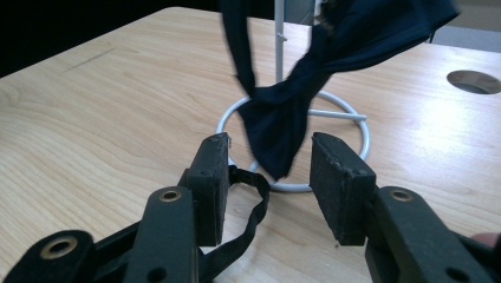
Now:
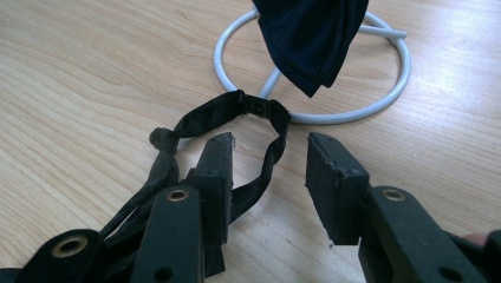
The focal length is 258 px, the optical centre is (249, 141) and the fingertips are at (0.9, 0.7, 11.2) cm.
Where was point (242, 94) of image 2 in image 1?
[236, 168]
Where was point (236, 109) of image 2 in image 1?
[232, 178]
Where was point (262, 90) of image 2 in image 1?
[250, 167]
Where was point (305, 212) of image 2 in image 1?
[283, 265]
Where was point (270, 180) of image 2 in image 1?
[255, 236]
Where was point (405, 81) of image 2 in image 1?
[366, 154]
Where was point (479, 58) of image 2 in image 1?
[423, 136]
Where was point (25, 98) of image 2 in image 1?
[66, 167]
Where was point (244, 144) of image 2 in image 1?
[236, 208]
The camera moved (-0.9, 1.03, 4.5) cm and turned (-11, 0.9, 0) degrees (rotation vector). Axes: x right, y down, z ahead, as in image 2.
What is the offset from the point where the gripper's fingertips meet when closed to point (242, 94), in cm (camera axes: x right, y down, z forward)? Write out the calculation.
Match in image 1: (236, 168)
Lens distortion: small
With the camera's turn undone = (236, 168) rotated by (11, -0.9, 0) degrees = (232, 118)
Parallax in y = 118 − 94 = 24 px
Pixels from centre = 118 − 141 = -23 px
Depth = (focal length × move down − pixels from centre × move ahead) ÷ parallax = (258 × 1.03 − (-23) × 4.5) ÷ 24 = (265.74 − (-103.5)) ÷ 24 = 369.24 ÷ 24 = 15.4 cm
Right of the camera = (x − centre x) × depth ÷ focal length = (242 − 249) × 15.4 ÷ 258 = -0.4 cm
Down from the camera = (y − centre y) × depth ÷ focal length = (94 − 141) × 15.4 ÷ 258 = -2.8 cm
From the fingertips = (right, down, depth) − fingertips = (-0.4, -2.8, 15.4) − (0.9, 0.7, 11.2) = (-1.3, -3.5, 4.2) cm
Would the fingertips close on that exact spot? no
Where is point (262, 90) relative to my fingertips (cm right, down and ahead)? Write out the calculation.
Match in image 1: (250, 167)
Lens distortion: small, but there's too little parallax to triangulate reliably
Depth by eye ≈ 15.6 cm
Right of the camera = (x − centre x) × depth ÷ focal length = (262 − 249) × 15.6 ÷ 258 = 0.8 cm
Down from the camera = (y − centre y) × depth ÷ focal length = (90 − 141) × 15.6 ÷ 258 = -3.1 cm
From the fingertips = (right, down, depth) − fingertips = (0.8, -3.1, 15.6) − (0.9, 0.7, 11.2) = (-0.1, -3.8, 4.4) cm
Would the fingertips close on that exact spot? no
